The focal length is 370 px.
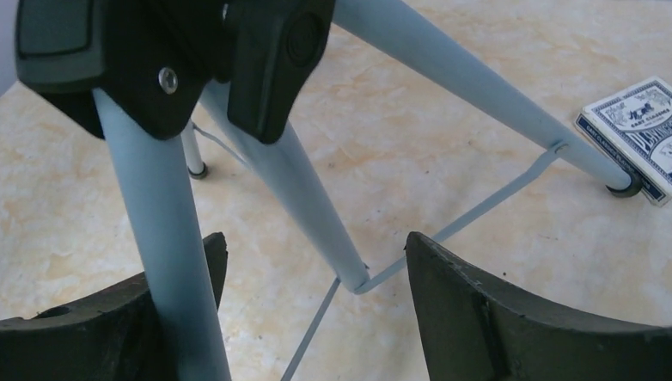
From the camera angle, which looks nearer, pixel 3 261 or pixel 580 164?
pixel 580 164

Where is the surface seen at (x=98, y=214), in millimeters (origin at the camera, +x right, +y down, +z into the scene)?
(-255, 26, 389)

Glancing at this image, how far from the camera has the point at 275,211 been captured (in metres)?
0.34

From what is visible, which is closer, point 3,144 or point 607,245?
point 607,245

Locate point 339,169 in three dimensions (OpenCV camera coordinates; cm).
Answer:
(0.2, -1.9, 34.8)

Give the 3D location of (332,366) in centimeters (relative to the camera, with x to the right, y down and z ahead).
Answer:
(-0.2, 12.8, 26.9)

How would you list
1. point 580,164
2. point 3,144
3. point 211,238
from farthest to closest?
point 3,144, point 580,164, point 211,238

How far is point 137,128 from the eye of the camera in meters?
0.07

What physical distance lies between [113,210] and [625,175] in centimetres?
45.5

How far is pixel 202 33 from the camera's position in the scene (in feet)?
0.21

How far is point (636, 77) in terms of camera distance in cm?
32.6

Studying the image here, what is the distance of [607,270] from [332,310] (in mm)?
198

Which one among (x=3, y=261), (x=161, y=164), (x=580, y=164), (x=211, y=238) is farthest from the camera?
(x=3, y=261)

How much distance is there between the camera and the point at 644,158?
272mm

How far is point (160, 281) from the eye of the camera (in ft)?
0.26

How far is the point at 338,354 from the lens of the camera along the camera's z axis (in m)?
0.27

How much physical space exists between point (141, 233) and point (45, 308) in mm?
378

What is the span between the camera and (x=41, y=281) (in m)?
0.36

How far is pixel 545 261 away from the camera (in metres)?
0.27

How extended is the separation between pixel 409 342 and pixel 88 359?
240mm

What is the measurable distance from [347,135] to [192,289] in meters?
0.30

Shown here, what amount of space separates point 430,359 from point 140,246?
0.09 m

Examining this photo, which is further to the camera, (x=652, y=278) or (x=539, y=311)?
(x=652, y=278)
